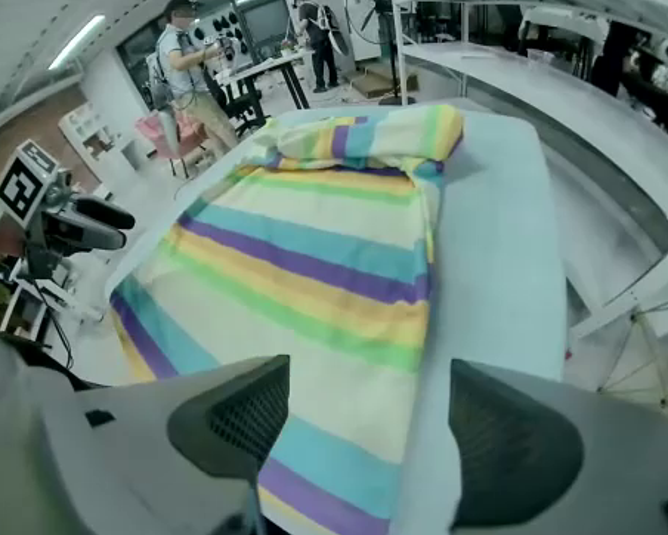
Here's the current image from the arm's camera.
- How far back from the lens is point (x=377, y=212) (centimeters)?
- Roughly 23.7 centimeters from the viewpoint.
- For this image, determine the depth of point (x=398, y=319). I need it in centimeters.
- Its depth is about 16.6 centimeters.
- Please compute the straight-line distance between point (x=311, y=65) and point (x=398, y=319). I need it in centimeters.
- 478.7 centimeters or so.
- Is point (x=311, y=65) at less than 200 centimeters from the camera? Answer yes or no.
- no
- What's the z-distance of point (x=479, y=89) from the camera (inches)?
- Somewhere near 49.7 inches.
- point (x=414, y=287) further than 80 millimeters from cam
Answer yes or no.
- yes
